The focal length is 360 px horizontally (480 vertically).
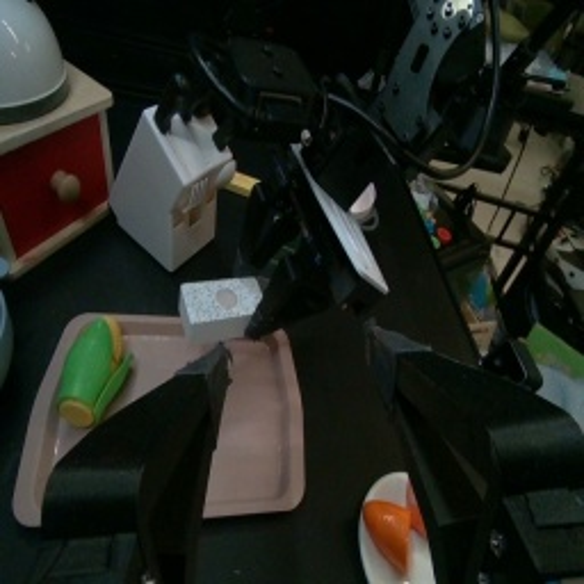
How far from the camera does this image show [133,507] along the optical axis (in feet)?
0.226

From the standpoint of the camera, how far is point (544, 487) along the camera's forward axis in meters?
0.072
